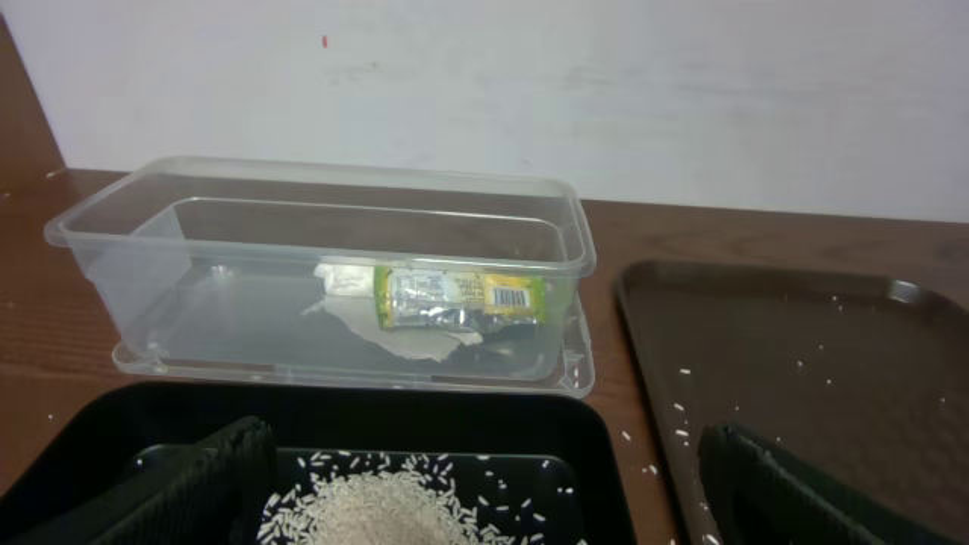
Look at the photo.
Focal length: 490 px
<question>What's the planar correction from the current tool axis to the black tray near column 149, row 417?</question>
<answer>0.184 meters left and 0.115 meters down.</answer>
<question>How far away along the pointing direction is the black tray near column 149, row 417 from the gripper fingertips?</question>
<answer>0.132 meters.</answer>
